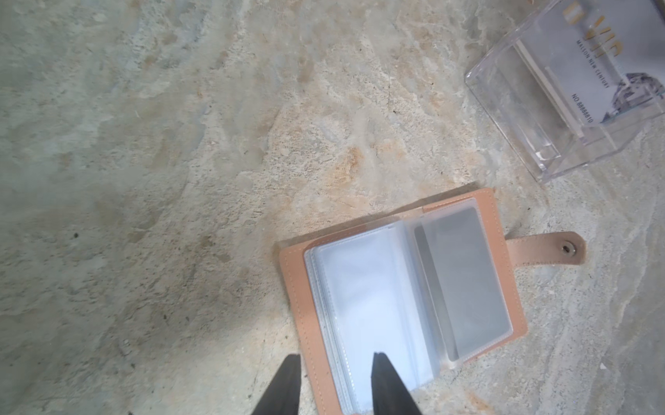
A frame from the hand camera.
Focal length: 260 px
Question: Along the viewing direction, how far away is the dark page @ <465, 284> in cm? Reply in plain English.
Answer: From the viewpoint of this photo, the dark page @ <465, 284> is 18.1 cm away.

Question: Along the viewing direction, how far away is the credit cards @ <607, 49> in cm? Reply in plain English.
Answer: From the viewpoint of this photo, the credit cards @ <607, 49> is 16.9 cm away.

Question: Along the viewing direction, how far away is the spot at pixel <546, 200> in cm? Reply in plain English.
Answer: From the viewpoint of this photo, the spot at pixel <546, 200> is 21.1 cm away.

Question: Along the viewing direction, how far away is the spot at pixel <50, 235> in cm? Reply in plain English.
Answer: From the viewpoint of this photo, the spot at pixel <50, 235> is 13.0 cm away.

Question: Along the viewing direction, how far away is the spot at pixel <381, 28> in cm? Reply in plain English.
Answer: From the viewpoint of this photo, the spot at pixel <381, 28> is 18.6 cm away.

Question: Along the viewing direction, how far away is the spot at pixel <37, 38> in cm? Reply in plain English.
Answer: From the viewpoint of this photo, the spot at pixel <37, 38> is 13.7 cm away.

